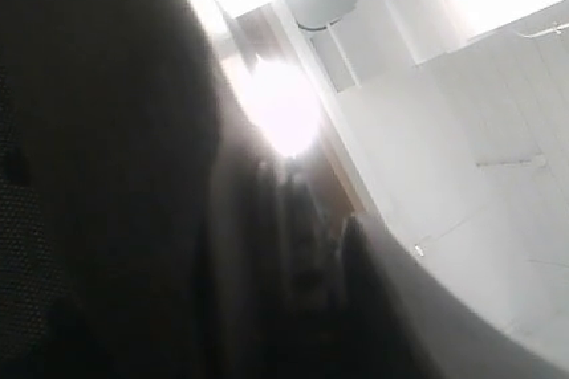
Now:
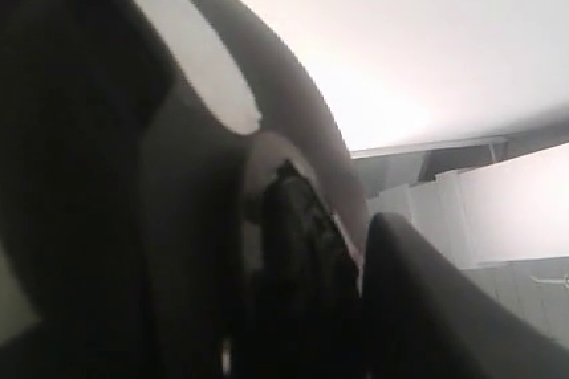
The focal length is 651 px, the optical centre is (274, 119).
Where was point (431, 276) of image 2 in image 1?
on the gripper
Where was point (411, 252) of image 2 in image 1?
on the gripper
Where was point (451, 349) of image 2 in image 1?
on the gripper
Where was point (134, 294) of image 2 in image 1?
on the gripper
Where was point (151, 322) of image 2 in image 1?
on the gripper
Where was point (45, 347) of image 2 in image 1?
on the gripper
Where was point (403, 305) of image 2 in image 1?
on the gripper
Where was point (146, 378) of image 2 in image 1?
on the gripper
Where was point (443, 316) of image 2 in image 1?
on the gripper
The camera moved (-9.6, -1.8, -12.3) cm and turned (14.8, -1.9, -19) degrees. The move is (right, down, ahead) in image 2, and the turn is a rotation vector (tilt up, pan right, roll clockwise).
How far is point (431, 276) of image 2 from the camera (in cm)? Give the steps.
Same point in image 1: it moves with the camera, so can't triangulate
Depth by eye ≈ 9.3 cm
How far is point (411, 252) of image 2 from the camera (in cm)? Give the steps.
Same point in image 1: it moves with the camera, so can't triangulate
Depth by eye ≈ 10.0 cm
